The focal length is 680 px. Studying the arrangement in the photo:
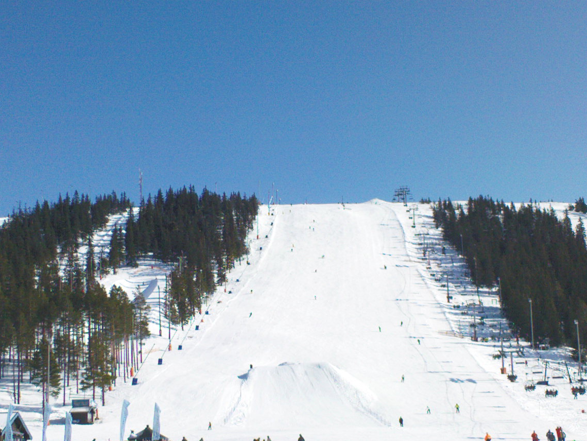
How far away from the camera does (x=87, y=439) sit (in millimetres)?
45028

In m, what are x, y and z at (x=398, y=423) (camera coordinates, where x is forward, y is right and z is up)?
(48.32, 7.36, -14.41)

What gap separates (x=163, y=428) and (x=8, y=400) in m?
24.6

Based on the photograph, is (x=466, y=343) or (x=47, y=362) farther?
(x=466, y=343)

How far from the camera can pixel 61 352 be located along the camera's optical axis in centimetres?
6966

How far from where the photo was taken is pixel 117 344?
74.1 meters

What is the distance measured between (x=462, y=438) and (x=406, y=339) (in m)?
37.5

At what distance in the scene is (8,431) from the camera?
38275 millimetres

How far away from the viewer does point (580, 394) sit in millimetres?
59040

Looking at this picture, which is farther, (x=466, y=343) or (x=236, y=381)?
(x=466, y=343)

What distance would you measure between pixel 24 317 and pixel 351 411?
41.4 meters

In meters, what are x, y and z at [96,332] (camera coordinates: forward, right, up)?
(71.05, -20.99, -11.96)

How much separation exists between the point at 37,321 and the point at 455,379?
44.4 meters

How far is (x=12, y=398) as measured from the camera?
2577 inches

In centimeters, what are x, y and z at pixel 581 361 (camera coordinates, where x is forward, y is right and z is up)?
(8045, 3300, -1634)

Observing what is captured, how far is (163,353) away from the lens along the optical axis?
2916 inches

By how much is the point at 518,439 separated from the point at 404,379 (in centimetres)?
2163

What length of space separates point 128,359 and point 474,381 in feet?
123

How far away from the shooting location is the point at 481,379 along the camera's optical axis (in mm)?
60432

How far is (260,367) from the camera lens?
6274 cm
